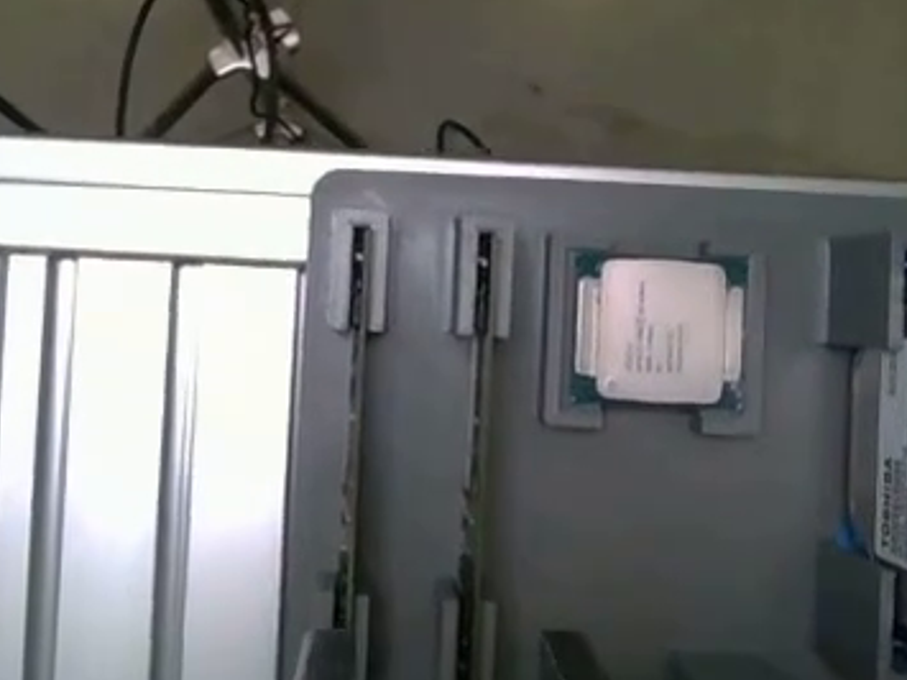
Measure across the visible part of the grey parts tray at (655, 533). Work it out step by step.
Physical size ≈ 16.7 cm
Edge pixels: (292, 490), (838, 516)
Size in the image = √((838 - 292)² + (516 - 490)²) = 547 px
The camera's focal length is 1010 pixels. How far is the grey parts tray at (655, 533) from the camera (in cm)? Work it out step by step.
Depth = focal length · physical size / size in the image = 1010 · 16.7 / 547 = 30.8 cm
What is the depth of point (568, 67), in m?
1.184
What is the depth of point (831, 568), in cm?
29.7
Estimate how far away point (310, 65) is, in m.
1.175
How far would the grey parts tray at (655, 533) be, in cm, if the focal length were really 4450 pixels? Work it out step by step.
Depth = focal length · physical size / size in the image = 4450 · 16.7 / 547 = 135.9 cm
